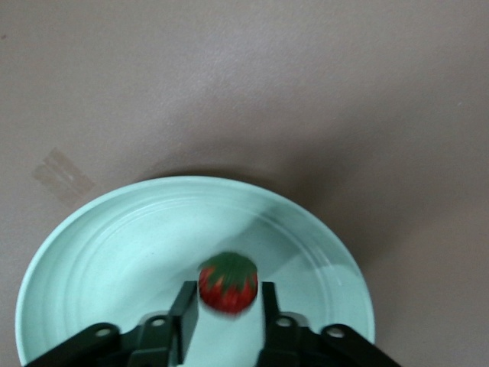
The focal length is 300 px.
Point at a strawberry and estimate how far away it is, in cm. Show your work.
Pixel: (228, 284)
Edge pixels: (223, 312), (233, 252)
Apparent size = √((233 - 223)² + (312 - 252)²) = 61 px
Real size ≈ 3.0 cm
Depth = focal length · real size / apparent size = 300 · 3.0 / 61 = 14.8 cm
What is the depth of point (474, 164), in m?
0.167
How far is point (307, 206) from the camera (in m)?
0.172
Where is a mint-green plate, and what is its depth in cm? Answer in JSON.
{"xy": [100, 252], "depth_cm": 16.9}
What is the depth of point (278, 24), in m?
0.150
